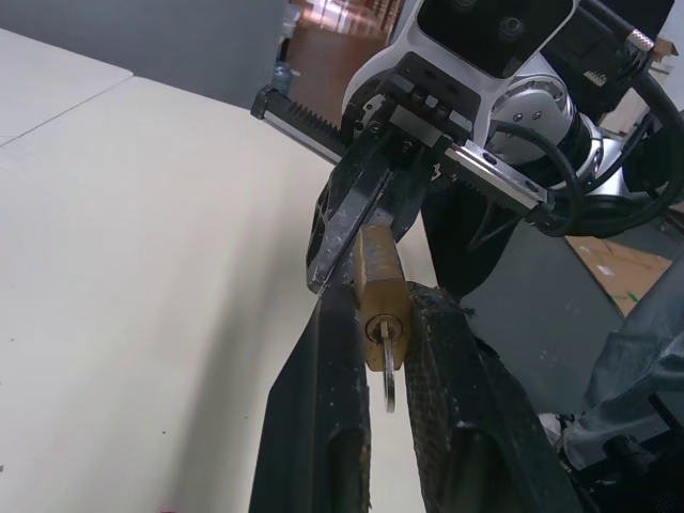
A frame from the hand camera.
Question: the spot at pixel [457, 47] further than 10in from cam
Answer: No

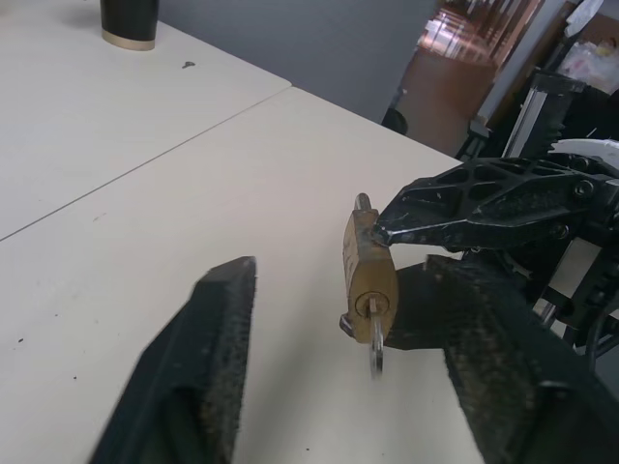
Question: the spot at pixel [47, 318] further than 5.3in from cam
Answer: Yes

